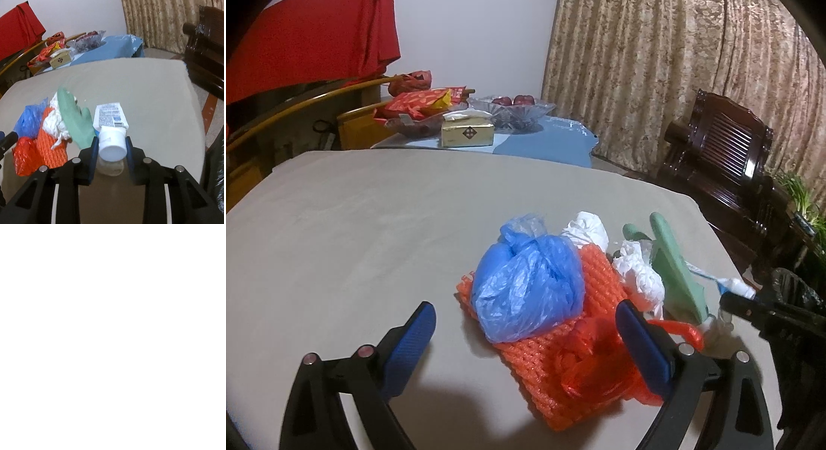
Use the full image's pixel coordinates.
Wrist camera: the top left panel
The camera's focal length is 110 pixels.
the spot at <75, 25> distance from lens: 128 cm
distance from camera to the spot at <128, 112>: 20 cm
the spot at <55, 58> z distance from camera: 47 cm
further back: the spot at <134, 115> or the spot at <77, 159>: the spot at <134, 115>
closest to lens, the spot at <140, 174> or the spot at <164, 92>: the spot at <140, 174>
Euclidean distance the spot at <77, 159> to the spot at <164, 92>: 21 cm
